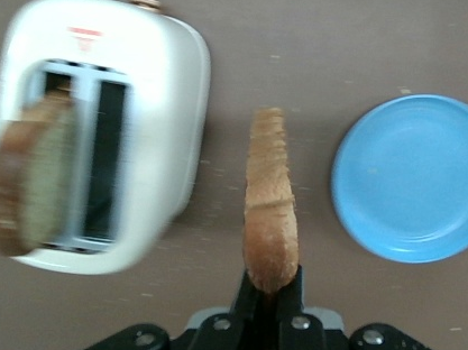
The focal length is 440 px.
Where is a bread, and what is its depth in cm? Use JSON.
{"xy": [271, 226], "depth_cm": 14.1}
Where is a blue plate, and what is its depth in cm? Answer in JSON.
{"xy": [421, 165], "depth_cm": 51.3}
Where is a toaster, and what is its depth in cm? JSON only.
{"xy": [131, 64], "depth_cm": 32.6}
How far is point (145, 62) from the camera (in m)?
0.33
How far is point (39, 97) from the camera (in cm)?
33.1
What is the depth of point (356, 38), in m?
0.50
